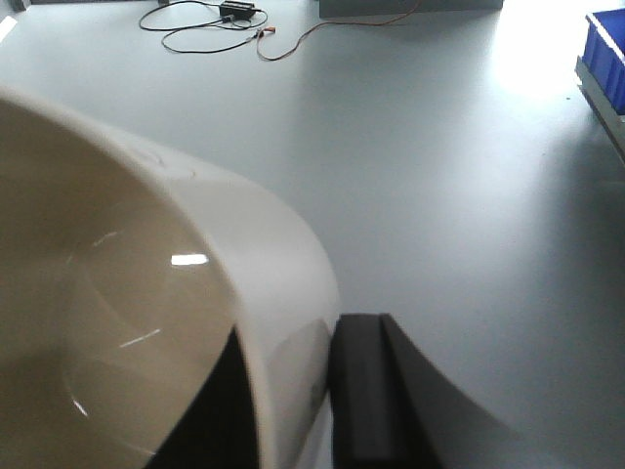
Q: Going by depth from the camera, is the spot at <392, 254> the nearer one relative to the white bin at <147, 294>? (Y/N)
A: N.
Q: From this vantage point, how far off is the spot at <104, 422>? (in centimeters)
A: Roughly 15.9 cm.
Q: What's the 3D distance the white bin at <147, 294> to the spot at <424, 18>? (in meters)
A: Roughly 2.502 m.
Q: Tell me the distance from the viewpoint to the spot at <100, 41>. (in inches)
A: Roughly 97.3 in.
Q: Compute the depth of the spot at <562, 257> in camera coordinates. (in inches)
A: Roughly 53.3 in.
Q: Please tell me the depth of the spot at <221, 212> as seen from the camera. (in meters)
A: Roughly 0.092 m.
